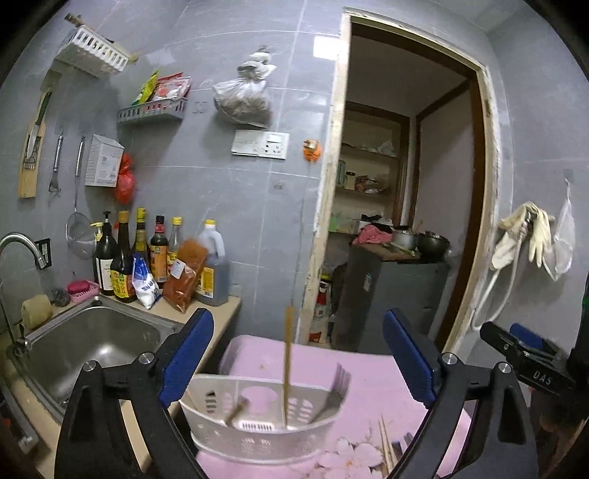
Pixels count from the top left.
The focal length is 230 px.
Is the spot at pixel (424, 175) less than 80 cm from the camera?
Nope

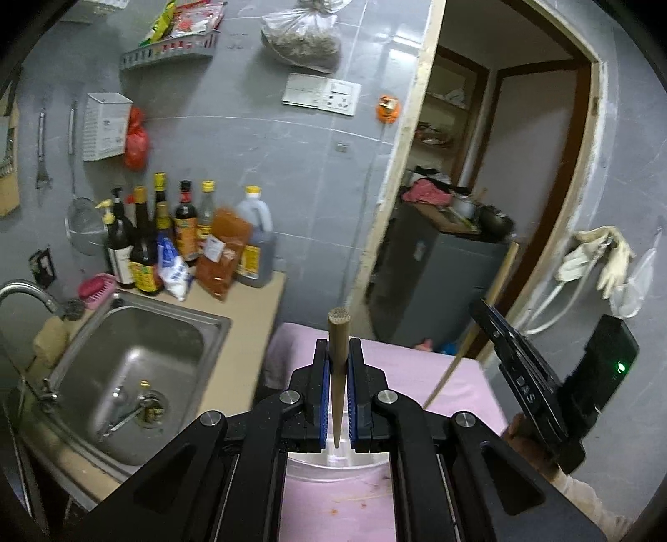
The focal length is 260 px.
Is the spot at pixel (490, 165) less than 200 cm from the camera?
Yep

